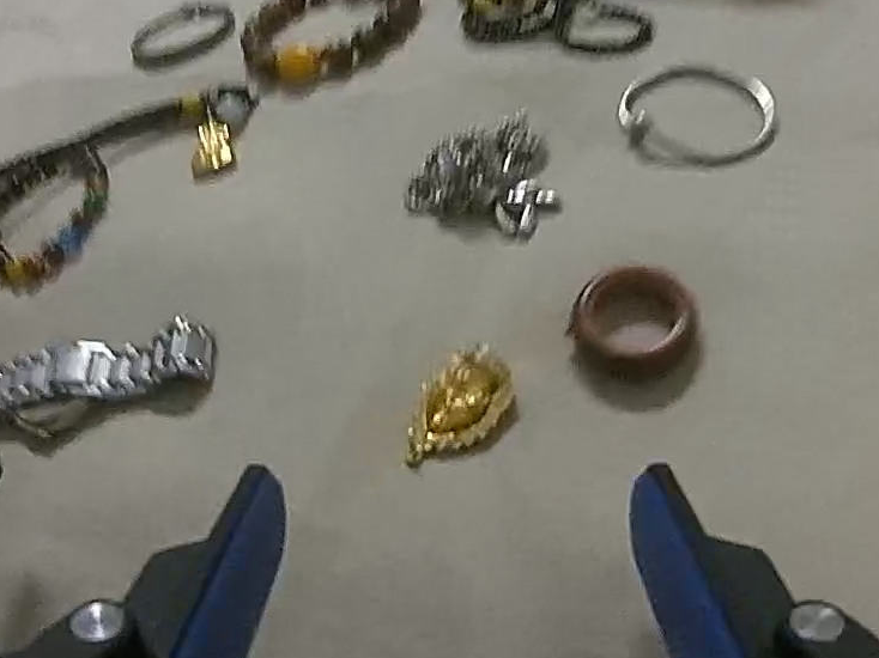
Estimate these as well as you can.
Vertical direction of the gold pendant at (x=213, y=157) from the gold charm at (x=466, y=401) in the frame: up
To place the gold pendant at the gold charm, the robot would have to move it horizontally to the right in the image.
